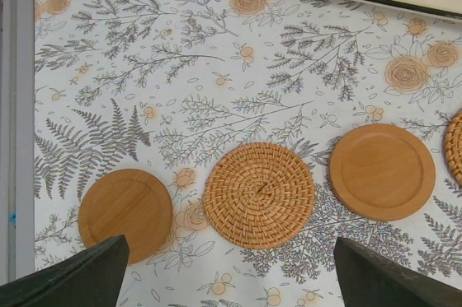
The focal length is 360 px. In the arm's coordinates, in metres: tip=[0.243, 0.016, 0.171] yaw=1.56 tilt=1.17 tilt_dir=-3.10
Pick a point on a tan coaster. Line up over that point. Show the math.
Tan coaster: at (260, 187)
Where the gripper would land: (253, 277)
Gap right in the image ~ 0.008 m
Gap up in the image ~ 0.080 m
Image right, in the arm's axes = (cos(yaw), sin(yaw)) = (cos(1.56), sin(1.56)) = (0.011, 1.000)
Image up, in the arm's axes = (-sin(yaw), cos(yaw)) = (-1.000, 0.011)
Move = gap right * image right + gap up * image up = 0.008 * (0.011, 1.000) + 0.080 * (-1.000, 0.011) = (-0.080, 0.009) m
New position = tip + move = (0.243, 0.016) + (-0.080, 0.009) = (0.163, 0.025) m
Distance to move = sqrt((-0.080)**2 + 0.009**2) = 0.081 m
Lined up to begin with (within 0.02 m)? 0.081 >= 0.02, so no
